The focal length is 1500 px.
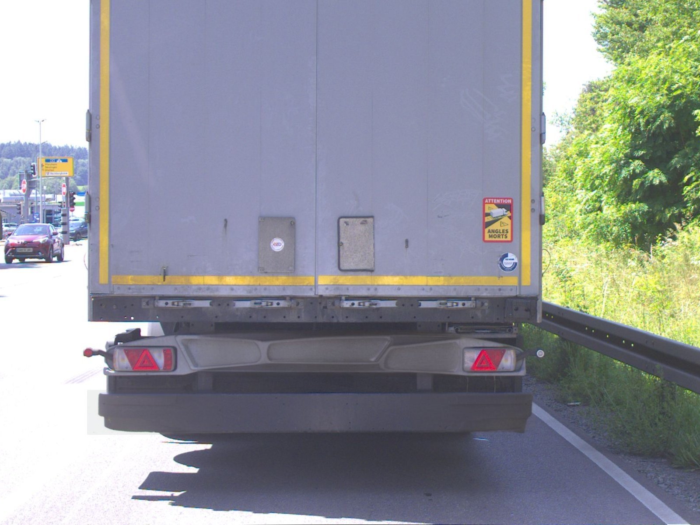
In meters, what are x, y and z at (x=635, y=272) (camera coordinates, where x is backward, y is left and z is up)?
(-24.65, -4.70, -0.16)

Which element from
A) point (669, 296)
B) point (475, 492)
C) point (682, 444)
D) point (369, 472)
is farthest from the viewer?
point (669, 296)

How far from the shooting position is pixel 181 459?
32.8ft

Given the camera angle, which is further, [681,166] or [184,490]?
[681,166]

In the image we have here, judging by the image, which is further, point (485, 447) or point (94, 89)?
point (485, 447)

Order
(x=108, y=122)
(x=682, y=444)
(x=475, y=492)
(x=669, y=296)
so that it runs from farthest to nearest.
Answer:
1. (x=669, y=296)
2. (x=682, y=444)
3. (x=475, y=492)
4. (x=108, y=122)

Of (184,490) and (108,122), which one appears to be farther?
(184,490)

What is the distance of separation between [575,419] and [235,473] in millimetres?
3900

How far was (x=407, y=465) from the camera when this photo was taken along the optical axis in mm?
9800

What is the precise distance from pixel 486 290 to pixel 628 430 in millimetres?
2643

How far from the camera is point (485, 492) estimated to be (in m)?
8.71

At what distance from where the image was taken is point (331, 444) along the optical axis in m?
10.7

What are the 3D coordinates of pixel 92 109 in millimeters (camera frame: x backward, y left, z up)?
(-8260, 1413, 837)

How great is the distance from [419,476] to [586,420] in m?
3.45

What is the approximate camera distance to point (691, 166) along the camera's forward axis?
29.1m

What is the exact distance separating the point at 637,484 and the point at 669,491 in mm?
220

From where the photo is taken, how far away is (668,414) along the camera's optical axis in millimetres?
10824

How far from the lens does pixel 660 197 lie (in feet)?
96.2

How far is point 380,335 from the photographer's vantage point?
11846 millimetres

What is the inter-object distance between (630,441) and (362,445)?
1.88 metres

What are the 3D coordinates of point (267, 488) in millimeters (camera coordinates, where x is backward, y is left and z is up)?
(-8850, 487, -1326)

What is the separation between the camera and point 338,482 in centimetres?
910

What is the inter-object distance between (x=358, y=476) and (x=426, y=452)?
1146mm
